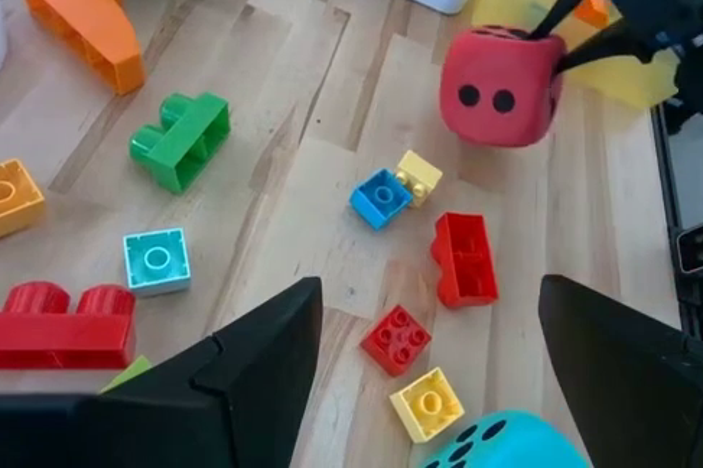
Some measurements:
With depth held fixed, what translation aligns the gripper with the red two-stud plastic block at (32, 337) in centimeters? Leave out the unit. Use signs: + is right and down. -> (-18.3, 7.6)
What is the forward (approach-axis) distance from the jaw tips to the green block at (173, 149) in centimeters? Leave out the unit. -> 18.8
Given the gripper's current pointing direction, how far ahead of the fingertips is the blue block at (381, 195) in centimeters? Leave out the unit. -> 23.3
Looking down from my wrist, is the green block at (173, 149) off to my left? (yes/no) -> Yes.
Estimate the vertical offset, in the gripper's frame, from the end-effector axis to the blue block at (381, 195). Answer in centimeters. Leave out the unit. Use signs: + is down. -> 5.1
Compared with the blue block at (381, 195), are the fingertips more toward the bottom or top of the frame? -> Bottom.
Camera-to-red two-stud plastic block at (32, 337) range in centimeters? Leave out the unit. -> 22.0
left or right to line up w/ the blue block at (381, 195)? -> left
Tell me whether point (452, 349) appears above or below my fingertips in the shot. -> Below.
